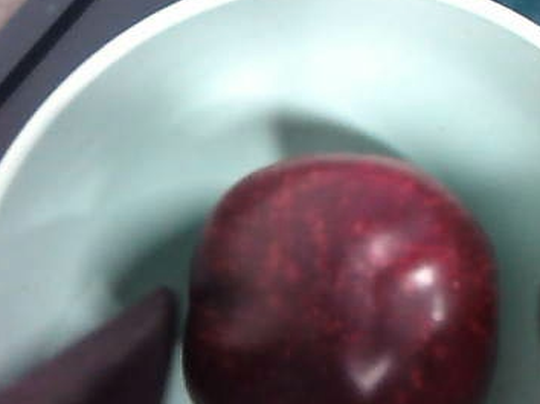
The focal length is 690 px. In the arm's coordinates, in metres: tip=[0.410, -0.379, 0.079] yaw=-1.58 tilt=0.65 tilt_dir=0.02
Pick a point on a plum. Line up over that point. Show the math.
Plum: pixel (343, 378)
Where the gripper would land: (368, 303)
Gap right in the picture ≈ -0.003 m
Gap up in the picture ≈ -0.012 m
Picture right, in the arm's axes = (cos(yaw), sin(yaw)) = (cos(-1.58), sin(-1.58)) = (-0.009, -1.000)
Picture up, in the arm's axes = (-sin(yaw), cos(yaw)) = (1.000, -0.009)
Move = gap right × picture right + gap up × picture up = -0.003 × (-0.009, -1.000) + (-0.012) × (1.000, -0.009) = (-0.012, 0.003) m
Goal = tip + move = (0.410, -0.379) + (-0.012, 0.003) = (0.398, -0.376) m
Distance to move = √((-0.012)² + 0.003²) = 0.012 m
Lined up before the move (within 0.02 m)? 0.012 < 0.02, so yes
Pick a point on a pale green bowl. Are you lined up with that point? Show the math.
Pale green bowl: pixel (322, 76)
Where the gripper would land: (368, 303)
Gap right in the picture ≈ -0.009 m
Gap up in the picture ≈ 0.048 m
Picture right, in the arm's axes = (cos(yaw), sin(yaw)) = (cos(-1.58), sin(-1.58)) = (-0.009, -1.000)
Picture up, in the arm's axes = (-sin(yaw), cos(yaw)) = (1.000, -0.009)
Move = gap right × picture right + gap up × picture up = -0.009 × (-0.009, -1.000) + 0.048 × (1.000, -0.009) = (0.048, 0.009) m
Goal = tip + move = (0.410, -0.379) + (0.048, 0.009) = (0.458, -0.370) m
Distance to move = √(0.048² + 0.009²) = 0.049 m
Lined up (within 0.02 m)? 0.049 ≥ 0.02, so no
